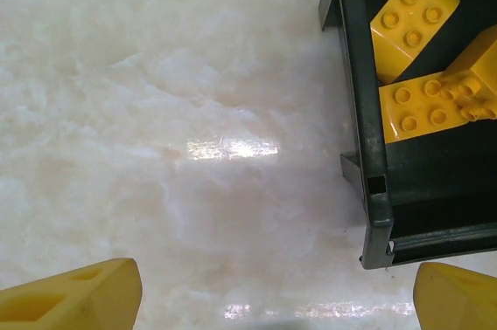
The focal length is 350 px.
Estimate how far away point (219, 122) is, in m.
0.220
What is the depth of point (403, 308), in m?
0.221
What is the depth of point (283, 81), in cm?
21.5
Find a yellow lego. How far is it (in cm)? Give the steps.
Location: (421, 5)
Opposite edges: (381, 9), (425, 44)
Size in pixels = √((425 - 381)² + (44 - 9)²) = 56 px
Physical size ≈ 3.1 cm
Distance from the camera = focal length × physical size / size in pixels = 350 × 3.1 / 56 = 19.4 cm
